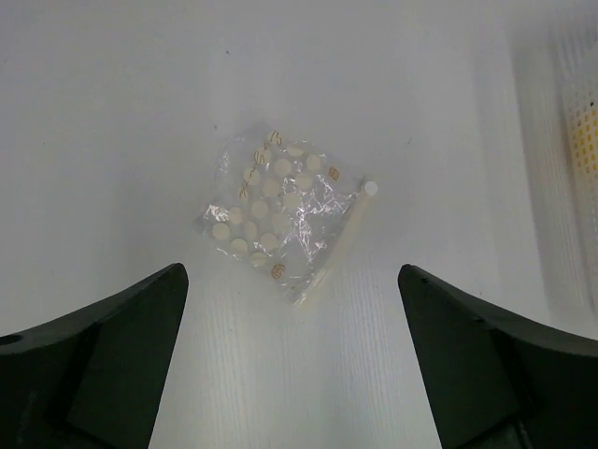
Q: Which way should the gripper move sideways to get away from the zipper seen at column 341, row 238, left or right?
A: left
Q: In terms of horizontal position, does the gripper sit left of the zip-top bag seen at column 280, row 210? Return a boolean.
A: false
